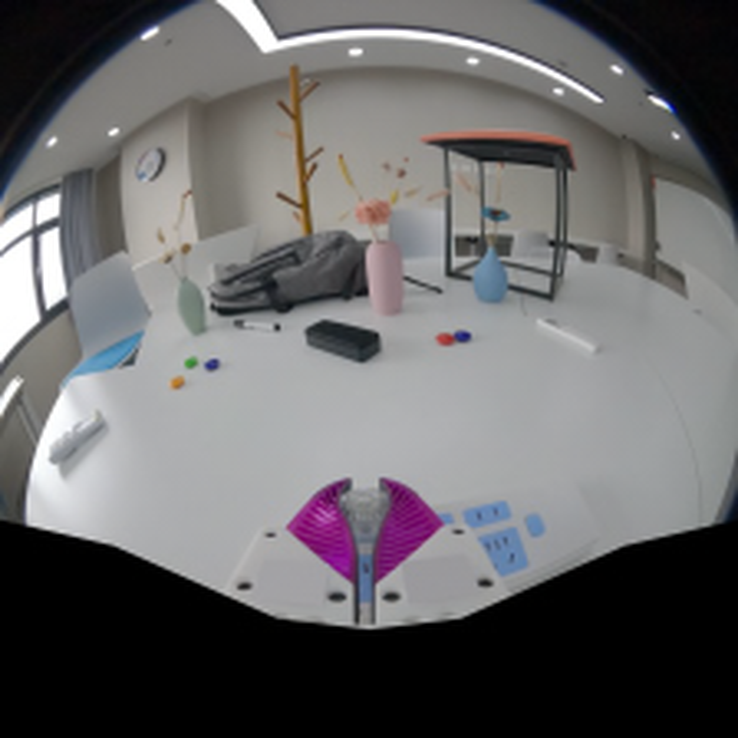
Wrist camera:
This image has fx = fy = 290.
1. hey which is further back, the spot at (149,268) or the spot at (166,222)
spot at (166,222)
2. Can you tell how far the spot at (449,436) is from the camera? In feet, please. Digits only.
1.0
3. How far is it from the spot at (364,153) over to the spot at (364,423)? In feet, please. Digits only.
8.8
4. checking depth order, the spot at (364,153) or the spot at (532,436) nearer the camera?
spot at (532,436)
5. Can you estimate how far the spot at (225,238) is from the spot at (149,268)? In feet, please. Digits only.
1.8
6. Could you work out the distance between the spot at (166,222) and the spot at (532,436)? In feet, please. Digits only.
9.7
